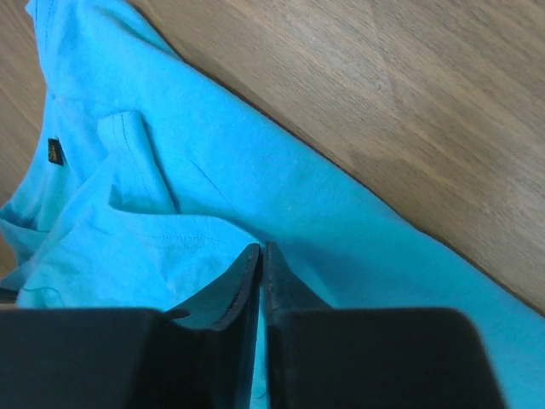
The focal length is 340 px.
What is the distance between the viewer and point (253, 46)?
0.511 ft

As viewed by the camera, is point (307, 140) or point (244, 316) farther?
point (307, 140)

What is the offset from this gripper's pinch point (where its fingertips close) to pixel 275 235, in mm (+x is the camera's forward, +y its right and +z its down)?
(15, 6, -5)

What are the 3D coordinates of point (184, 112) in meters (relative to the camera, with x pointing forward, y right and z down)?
(0.167, -0.045, -0.047)

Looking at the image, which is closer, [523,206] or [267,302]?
[267,302]

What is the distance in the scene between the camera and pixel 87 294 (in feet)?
0.726

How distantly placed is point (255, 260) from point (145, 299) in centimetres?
11.9

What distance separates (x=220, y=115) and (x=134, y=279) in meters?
0.118

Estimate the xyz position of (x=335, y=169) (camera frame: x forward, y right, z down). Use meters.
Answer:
(0.149, 0.027, -0.017)

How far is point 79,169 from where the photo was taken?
217 millimetres

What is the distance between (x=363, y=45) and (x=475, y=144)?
0.059 meters

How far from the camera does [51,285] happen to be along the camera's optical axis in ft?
0.748

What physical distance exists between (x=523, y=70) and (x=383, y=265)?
0.089 meters

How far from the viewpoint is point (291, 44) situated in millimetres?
148

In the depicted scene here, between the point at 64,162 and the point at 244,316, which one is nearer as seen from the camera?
the point at 244,316

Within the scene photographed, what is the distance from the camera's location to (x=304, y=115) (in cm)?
15.3

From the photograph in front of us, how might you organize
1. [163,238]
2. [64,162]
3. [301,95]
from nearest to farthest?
1. [301,95]
2. [163,238]
3. [64,162]

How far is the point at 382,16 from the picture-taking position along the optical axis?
13.0cm

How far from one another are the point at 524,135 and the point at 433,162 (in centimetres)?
3.1

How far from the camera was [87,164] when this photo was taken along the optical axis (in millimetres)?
212

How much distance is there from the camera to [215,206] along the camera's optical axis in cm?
17.6

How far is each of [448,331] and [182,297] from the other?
16.8 cm

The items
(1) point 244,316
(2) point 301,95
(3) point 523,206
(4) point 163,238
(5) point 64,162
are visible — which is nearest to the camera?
(1) point 244,316

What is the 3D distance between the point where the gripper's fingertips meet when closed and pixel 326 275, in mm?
35

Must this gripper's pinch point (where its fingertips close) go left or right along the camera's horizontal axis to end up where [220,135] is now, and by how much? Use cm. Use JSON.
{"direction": "left", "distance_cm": 2.1}

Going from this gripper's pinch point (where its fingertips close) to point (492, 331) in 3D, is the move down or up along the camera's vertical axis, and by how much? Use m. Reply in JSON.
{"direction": "down", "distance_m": 0.031}

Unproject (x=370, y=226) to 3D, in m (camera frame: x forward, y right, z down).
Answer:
(0.146, 0.041, 0.008)
